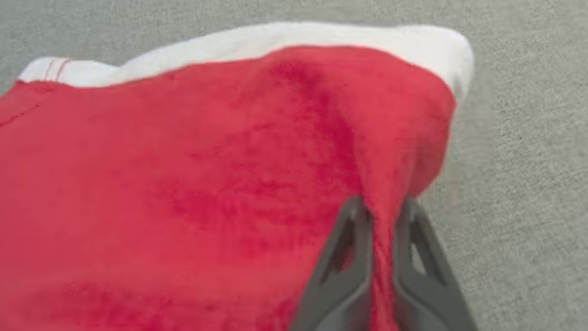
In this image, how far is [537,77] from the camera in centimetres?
20.2

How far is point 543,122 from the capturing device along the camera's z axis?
18.5 centimetres

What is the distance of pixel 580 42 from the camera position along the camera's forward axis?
8.42 inches

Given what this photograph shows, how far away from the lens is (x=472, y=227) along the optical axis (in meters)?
0.160

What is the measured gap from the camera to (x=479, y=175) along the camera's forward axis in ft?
0.569
